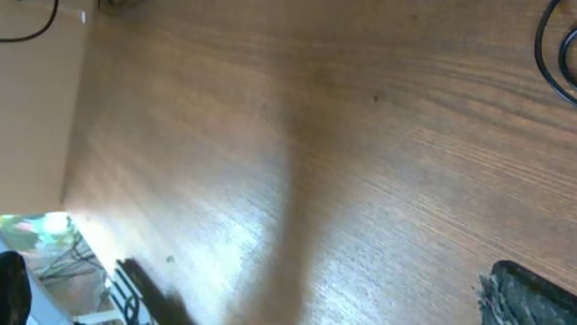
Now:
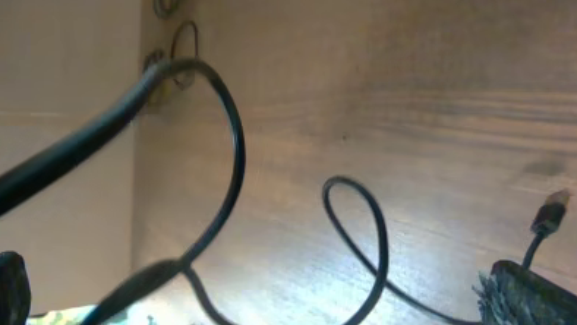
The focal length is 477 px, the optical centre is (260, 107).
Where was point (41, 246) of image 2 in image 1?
out of view
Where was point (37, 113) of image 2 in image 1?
out of view
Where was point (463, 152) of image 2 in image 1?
[552, 155]
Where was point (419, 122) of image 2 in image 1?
[493, 103]
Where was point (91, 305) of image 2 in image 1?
[16, 214]
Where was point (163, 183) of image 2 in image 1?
[115, 97]
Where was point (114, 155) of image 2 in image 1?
[59, 55]
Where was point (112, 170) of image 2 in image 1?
[54, 71]
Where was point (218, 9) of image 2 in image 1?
out of view
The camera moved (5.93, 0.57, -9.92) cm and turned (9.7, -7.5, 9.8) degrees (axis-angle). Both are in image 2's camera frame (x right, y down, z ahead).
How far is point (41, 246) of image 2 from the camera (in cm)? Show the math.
In image 1: out of view, so can't triangulate
Estimated depth ≈ 97.3 cm
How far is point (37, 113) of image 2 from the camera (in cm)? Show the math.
In image 1: out of view, so can't triangulate
Estimated depth ≈ 96.6 cm
